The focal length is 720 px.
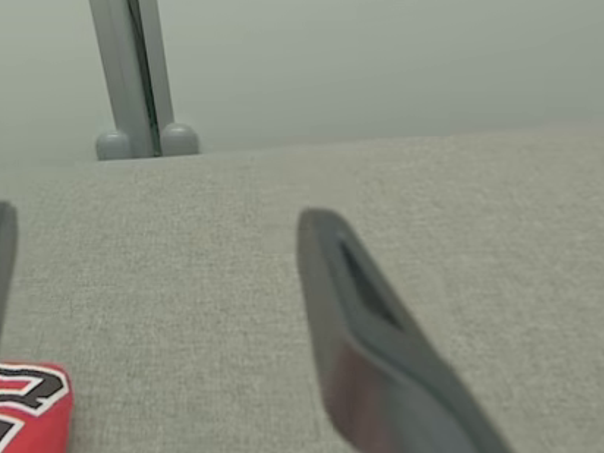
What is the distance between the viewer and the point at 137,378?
11.19 inches

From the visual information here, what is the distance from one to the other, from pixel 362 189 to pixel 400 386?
328 millimetres

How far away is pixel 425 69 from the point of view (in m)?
0.723

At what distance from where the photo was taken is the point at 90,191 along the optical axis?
1.383 ft

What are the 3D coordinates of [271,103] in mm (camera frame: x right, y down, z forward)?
(-31, -127, 735)

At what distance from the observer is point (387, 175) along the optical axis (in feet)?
1.381

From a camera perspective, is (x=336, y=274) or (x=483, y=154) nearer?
(x=336, y=274)

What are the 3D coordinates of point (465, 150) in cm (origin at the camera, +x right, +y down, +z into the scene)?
(9.3, -4.6, 44.3)

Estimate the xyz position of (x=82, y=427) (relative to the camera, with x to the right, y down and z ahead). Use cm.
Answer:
(-8.2, 7.6, 26.5)

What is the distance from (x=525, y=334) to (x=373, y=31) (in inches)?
17.84

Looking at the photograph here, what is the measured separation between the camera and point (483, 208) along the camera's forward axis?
1.264 feet

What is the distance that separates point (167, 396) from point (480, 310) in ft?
0.443

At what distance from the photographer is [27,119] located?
72.3 cm

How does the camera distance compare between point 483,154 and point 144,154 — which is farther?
point 144,154

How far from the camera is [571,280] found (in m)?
0.336

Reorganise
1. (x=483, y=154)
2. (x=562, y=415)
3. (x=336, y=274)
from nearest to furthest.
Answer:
(x=336, y=274), (x=562, y=415), (x=483, y=154)

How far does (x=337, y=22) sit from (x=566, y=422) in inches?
19.53

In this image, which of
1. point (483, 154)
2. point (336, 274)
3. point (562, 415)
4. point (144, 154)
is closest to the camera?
point (336, 274)

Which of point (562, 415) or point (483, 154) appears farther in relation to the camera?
point (483, 154)

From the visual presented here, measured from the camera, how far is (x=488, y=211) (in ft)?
1.255

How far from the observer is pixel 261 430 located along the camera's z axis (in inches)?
10.43

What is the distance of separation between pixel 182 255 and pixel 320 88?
0.412 meters

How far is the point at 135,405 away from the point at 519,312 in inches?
6.37
